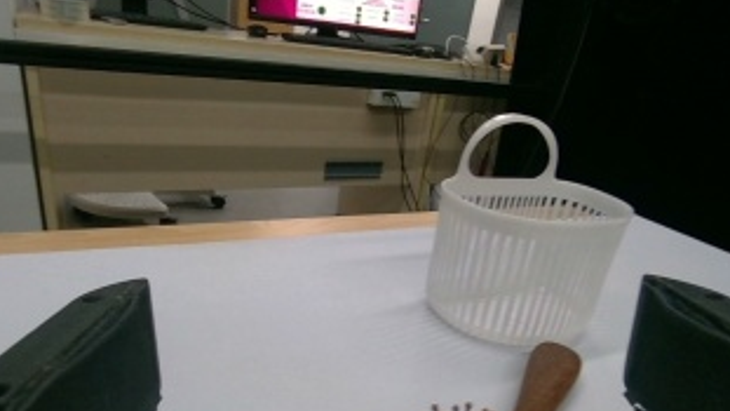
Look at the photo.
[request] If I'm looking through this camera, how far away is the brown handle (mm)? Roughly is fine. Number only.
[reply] 297
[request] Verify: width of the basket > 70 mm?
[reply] yep
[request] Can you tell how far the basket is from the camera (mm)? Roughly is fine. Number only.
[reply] 305
